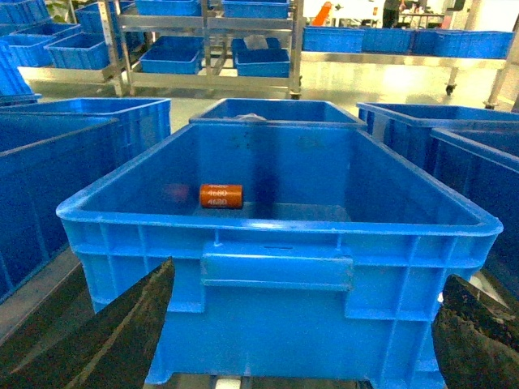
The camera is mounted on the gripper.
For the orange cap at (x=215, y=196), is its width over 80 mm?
Nope.
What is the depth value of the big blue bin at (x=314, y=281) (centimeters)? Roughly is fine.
22 cm or so.
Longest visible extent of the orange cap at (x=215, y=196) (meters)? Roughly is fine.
It's 0.08 m long.
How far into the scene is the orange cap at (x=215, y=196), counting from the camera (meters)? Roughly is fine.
Its depth is about 0.61 m.
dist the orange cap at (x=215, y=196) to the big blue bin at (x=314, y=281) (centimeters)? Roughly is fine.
approx 41 cm
